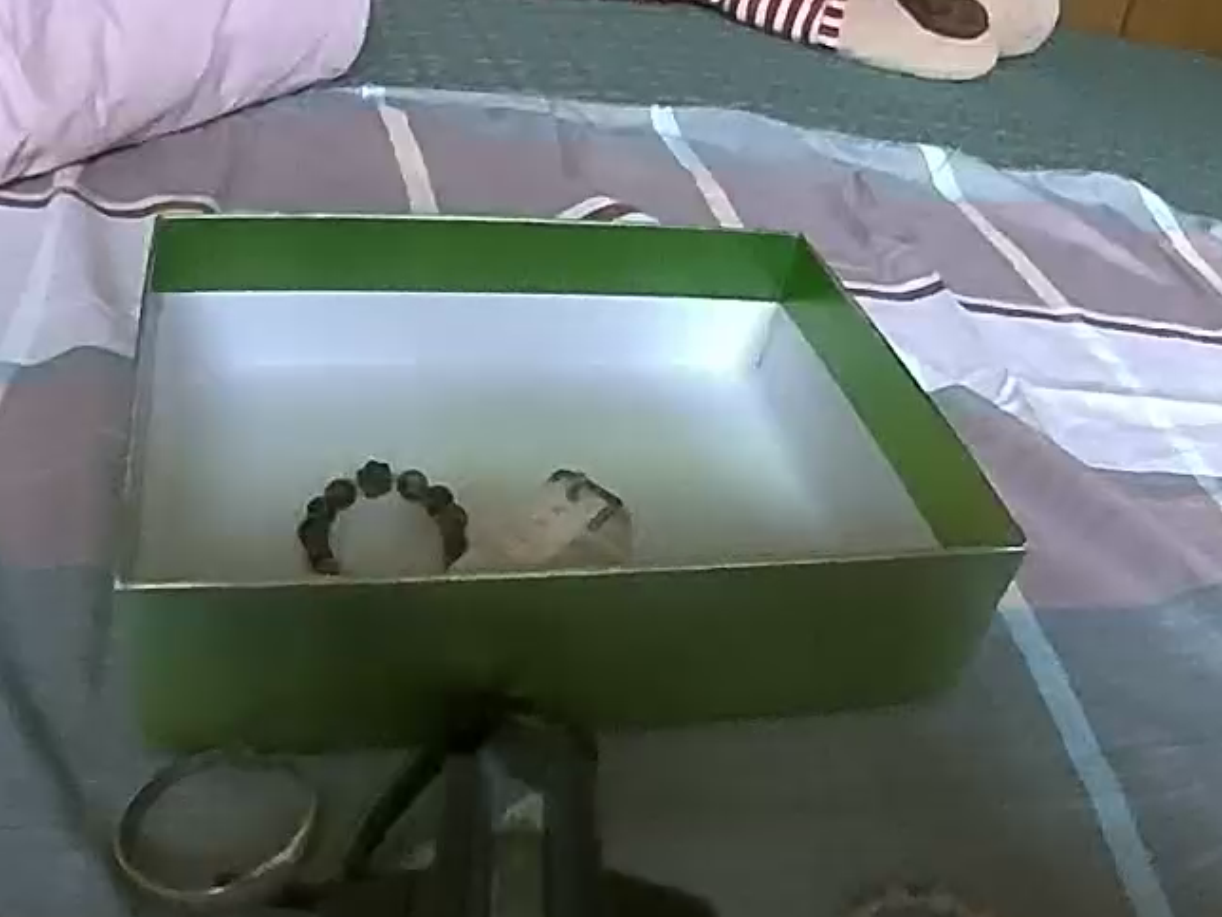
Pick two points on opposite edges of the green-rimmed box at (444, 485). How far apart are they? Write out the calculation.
Physical span ~ 30.2 cm
Opposite edges: (125, 481), (994, 492)
Span in the image = sqrt((994 - 125)**2 + (492 - 481)**2) = 869 px
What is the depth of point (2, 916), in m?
0.276
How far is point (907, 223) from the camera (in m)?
0.705
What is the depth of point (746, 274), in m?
0.499
